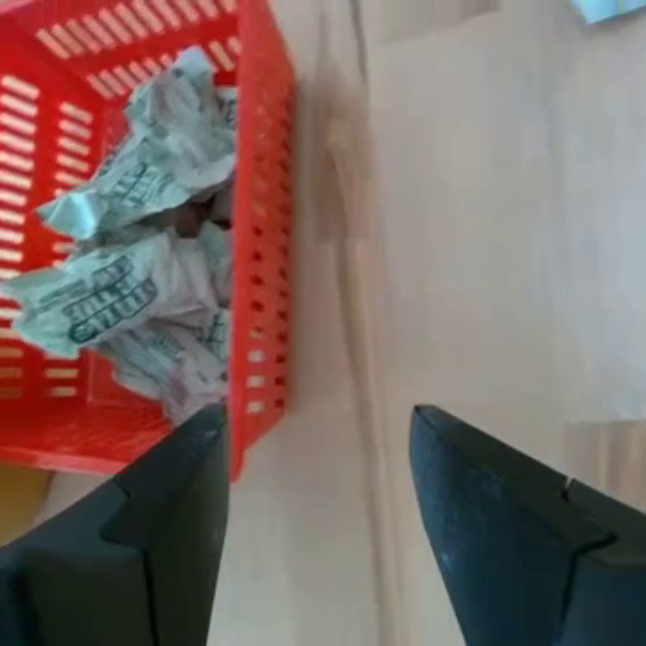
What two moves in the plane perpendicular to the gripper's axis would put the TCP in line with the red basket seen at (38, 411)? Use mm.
left by 94 mm and down by 45 mm
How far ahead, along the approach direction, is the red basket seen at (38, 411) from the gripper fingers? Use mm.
91 mm
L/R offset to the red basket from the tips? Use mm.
left by 94 mm
